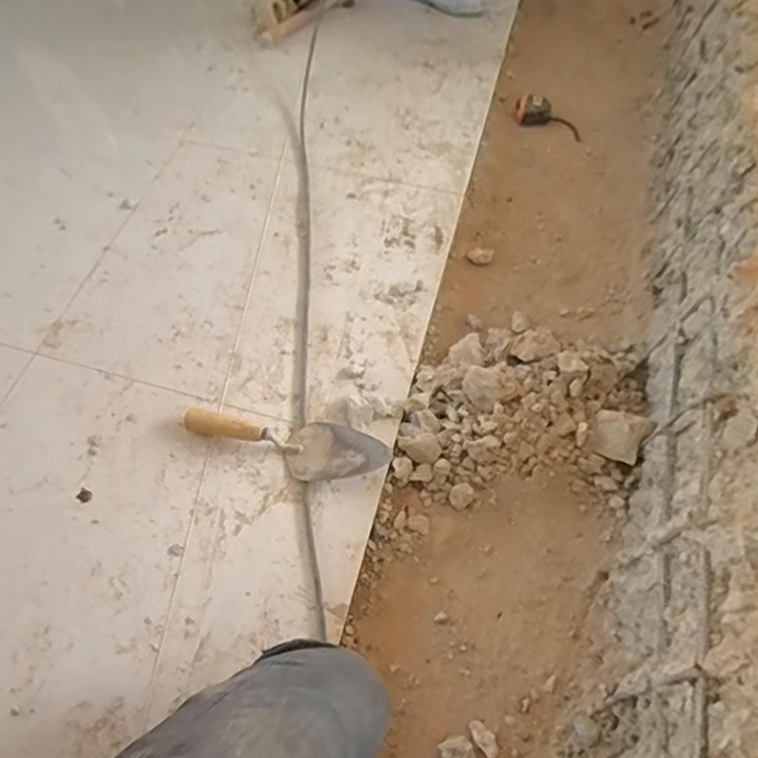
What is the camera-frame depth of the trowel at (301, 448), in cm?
87.2
